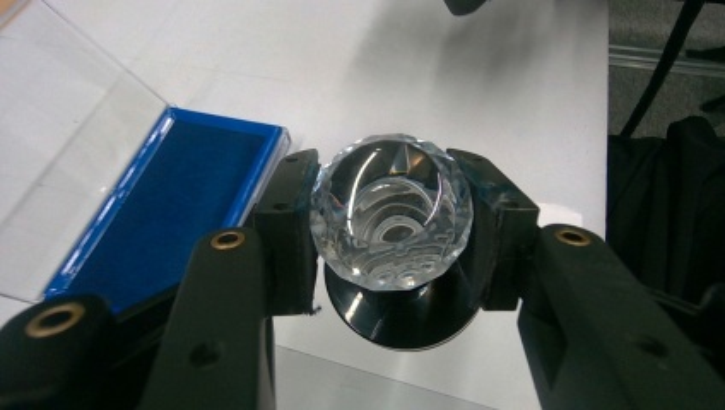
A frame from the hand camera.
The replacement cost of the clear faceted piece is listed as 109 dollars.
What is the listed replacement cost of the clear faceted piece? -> 109 dollars
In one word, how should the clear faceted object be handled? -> Gently
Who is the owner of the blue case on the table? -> The photo does not show who owns the blue case.
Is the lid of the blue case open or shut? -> It is open.
what is distance between the surface at x=681, y=144 and the point near x=392, y=212
[cm] Digits only. -> 31.7
Estimate how far from the lens the point near x=392, y=212 is. [cm] Digits only. -> 9.3
